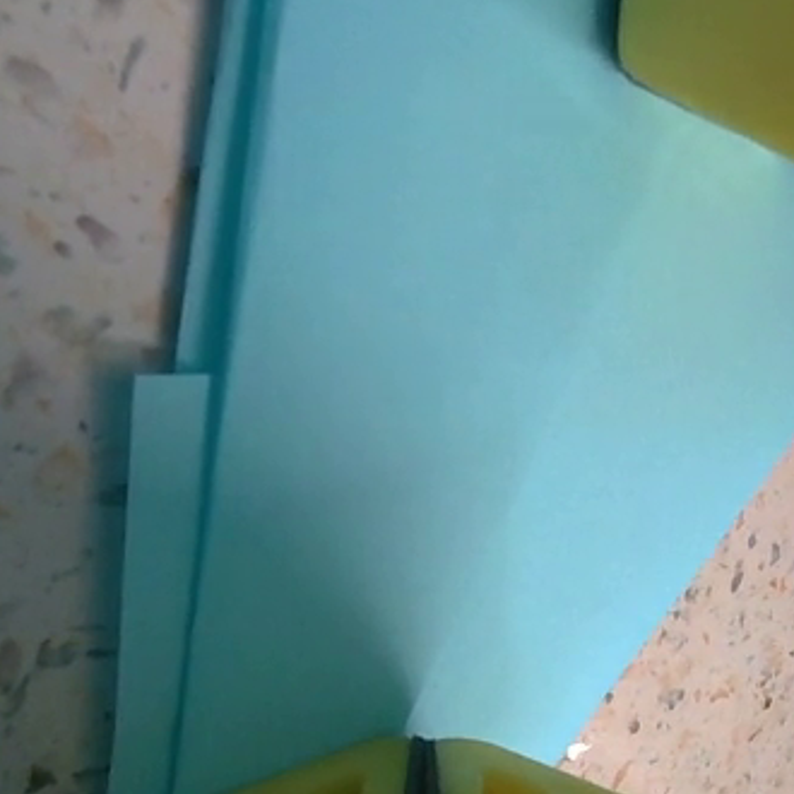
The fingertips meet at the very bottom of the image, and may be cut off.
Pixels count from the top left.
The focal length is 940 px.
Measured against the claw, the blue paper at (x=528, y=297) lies right.
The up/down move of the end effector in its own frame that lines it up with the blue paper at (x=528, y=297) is 4.4 cm up.
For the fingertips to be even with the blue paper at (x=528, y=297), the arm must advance 2.0 cm.
